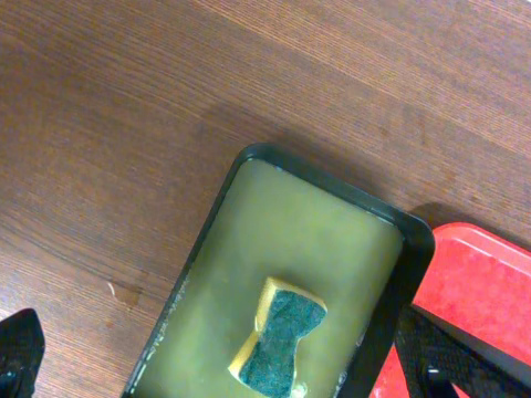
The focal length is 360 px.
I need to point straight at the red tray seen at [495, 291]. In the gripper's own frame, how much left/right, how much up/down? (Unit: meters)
To line the gripper up with the red tray seen at [495, 291] in its own frame, it should move 0.265 m right and 0.159 m down.

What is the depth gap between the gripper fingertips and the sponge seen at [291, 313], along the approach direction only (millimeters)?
Depth-wise, along the approach, the sponge seen at [291, 313] lies in front of the fingers by 160 mm.

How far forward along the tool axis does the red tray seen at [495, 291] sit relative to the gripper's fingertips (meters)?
Along where the gripper points, the separation between its tips and the red tray seen at [495, 291] is 0.201 m.

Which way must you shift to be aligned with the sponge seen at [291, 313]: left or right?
Relative to the end effector, the sponge seen at [291, 313] falls on the right.

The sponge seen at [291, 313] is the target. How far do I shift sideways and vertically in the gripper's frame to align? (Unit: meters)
The in-plane displacement from the gripper axis to the sponge seen at [291, 313] amounts to 0.059 m right and 0.148 m down.

